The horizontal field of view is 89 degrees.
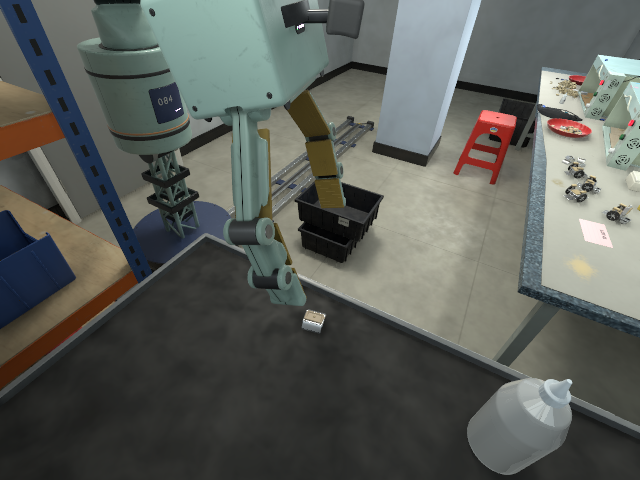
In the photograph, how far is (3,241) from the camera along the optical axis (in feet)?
2.204

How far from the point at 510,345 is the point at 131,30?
155.1cm

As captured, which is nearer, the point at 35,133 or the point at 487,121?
the point at 35,133

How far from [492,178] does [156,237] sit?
7.998 feet

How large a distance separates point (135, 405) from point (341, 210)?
1.711 meters

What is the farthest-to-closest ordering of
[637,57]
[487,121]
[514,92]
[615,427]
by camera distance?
[514,92]
[637,57]
[487,121]
[615,427]

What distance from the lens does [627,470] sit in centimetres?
33.2

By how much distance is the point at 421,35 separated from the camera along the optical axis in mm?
2252

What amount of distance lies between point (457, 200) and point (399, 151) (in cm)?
69.9

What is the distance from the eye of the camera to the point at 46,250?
615mm

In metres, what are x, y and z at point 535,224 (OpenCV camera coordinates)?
(0.711, -0.051, 1.069)

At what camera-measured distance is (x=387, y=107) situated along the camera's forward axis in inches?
104.31

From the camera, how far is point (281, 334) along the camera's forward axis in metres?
0.431

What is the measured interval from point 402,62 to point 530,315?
2.119 metres

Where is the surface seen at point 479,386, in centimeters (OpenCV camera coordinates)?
(19.2, 17.6, 39.0)

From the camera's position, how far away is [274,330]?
435 mm

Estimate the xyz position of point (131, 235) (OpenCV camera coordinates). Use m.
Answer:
(-0.396, -0.009, 0.681)

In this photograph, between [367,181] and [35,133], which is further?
[367,181]

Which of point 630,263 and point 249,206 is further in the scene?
point 630,263

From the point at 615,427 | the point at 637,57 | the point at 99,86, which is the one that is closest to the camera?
the point at 615,427

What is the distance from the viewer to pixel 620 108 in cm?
165.7

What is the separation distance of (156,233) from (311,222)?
80.8 cm

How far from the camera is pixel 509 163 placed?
2.891 m
